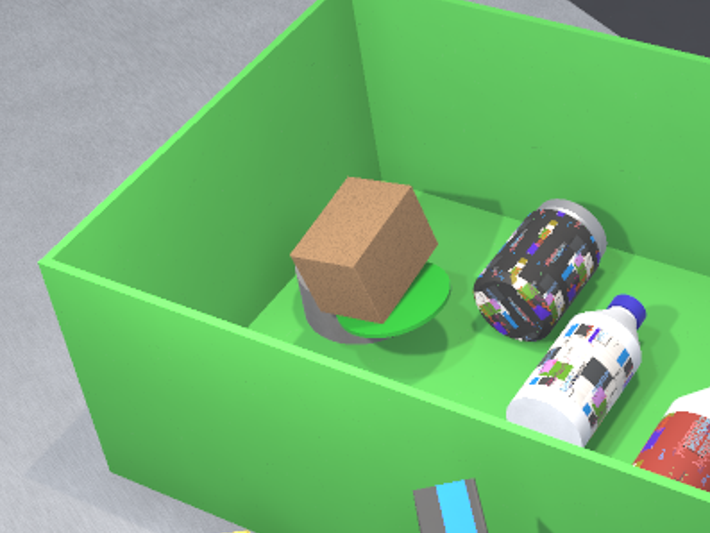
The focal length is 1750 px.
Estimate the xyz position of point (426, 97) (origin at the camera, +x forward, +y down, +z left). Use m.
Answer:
(1.506, -0.145, -0.061)

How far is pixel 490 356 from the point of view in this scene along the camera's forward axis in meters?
1.417

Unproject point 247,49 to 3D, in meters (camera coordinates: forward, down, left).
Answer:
(1.806, -0.223, 0.110)

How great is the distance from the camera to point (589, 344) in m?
1.321

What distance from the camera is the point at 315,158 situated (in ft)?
4.926

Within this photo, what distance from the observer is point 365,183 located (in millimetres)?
1397

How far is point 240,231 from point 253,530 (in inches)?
10.06

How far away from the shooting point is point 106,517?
1349 mm

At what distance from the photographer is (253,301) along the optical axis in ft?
4.856

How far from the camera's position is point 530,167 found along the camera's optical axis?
4.883 feet

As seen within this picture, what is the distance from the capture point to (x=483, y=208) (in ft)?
5.101

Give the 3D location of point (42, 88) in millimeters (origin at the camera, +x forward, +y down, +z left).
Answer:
(1803, -181, 318)

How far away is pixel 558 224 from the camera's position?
1417mm
